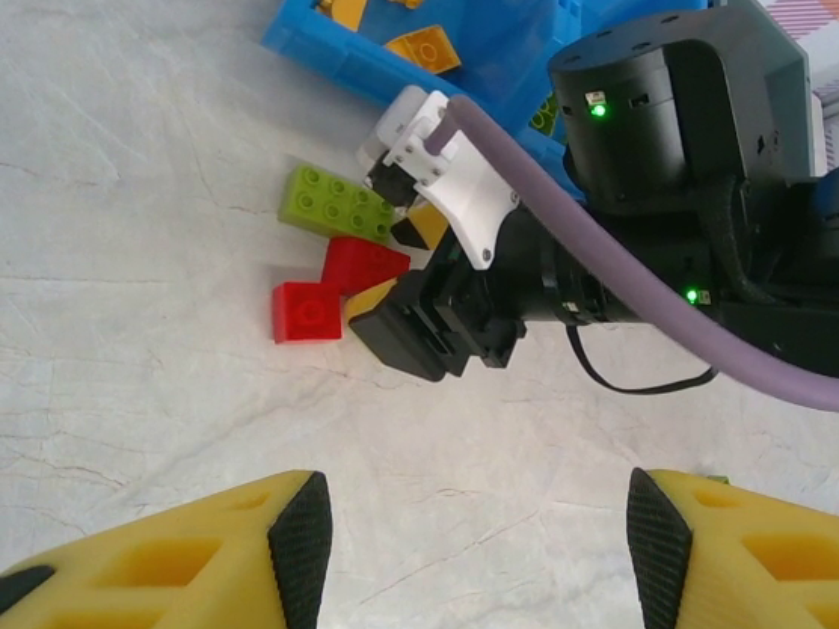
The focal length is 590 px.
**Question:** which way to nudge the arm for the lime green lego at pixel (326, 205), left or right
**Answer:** For the lime green lego at pixel (326, 205), it's left.

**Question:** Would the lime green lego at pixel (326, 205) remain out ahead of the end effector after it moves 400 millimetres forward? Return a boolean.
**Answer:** False

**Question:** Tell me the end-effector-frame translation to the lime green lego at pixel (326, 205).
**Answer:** Measured from the fingertips in the gripper frame, the lime green lego at pixel (326, 205) lies 85 millimetres left, 41 millimetres down and 256 millimetres forward.

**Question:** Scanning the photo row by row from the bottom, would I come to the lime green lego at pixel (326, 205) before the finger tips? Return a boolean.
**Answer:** False.

